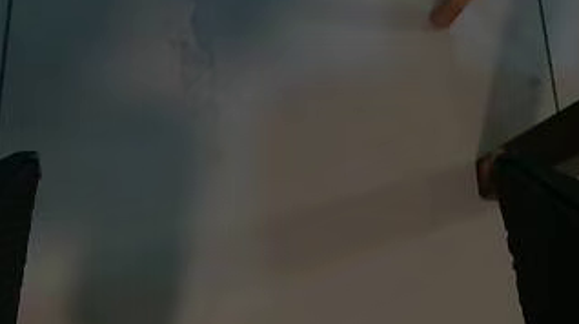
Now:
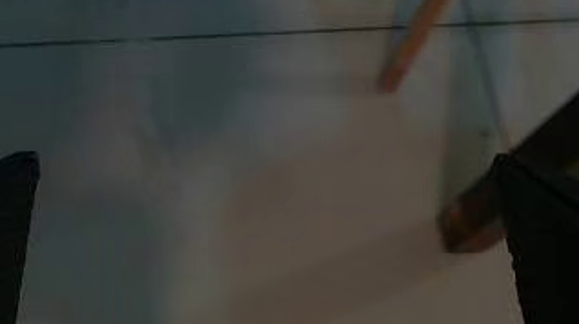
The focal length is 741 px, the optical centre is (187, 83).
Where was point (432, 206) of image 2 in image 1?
[472, 149]
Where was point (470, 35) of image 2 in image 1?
out of view
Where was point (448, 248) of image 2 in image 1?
[482, 194]
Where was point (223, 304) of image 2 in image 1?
[251, 226]
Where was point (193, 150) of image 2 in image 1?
[234, 68]
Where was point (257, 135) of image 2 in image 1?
[300, 60]
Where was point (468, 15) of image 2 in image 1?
out of view
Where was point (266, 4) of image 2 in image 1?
out of view
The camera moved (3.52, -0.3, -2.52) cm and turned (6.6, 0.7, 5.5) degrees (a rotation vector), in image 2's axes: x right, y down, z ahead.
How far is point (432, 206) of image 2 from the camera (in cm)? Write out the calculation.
In image 1: (472, 149)
Lens distortion: small
Corrected for the turn = (472, 149) rotated by (-6.6, -0.7, -5.5) degrees = (475, 208)
Parallax in x = 475 - 432 = 43 px
Pixels from centre = 475 - 187 = 288 px
Depth = (focal length · move right - pixels from centre · move ahead) / parallax = (741 · 3.52 - 288 · (-2.52)) / 43 = (2608.32 - (-725.76)) / 43 = 3334.08 / 43 = 77.5 cm
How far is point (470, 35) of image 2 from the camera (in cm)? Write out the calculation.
In image 1: out of view, so can't triangulate
Depth ≈ 86.7 cm
